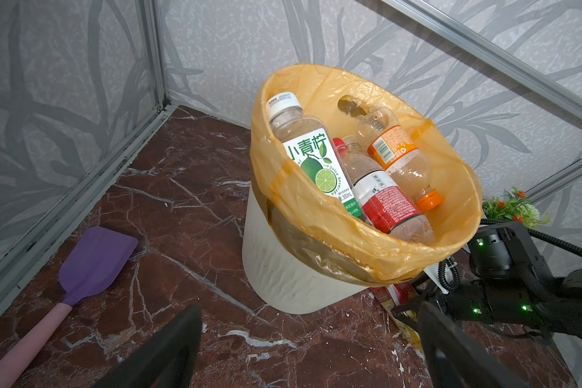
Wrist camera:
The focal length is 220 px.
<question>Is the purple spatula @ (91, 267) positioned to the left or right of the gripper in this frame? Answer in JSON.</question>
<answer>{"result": "left"}</answer>
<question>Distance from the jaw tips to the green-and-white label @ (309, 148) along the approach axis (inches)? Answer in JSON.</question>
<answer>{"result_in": 6.0}</answer>
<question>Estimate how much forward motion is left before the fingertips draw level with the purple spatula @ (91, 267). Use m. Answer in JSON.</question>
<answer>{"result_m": 0.178}</answer>
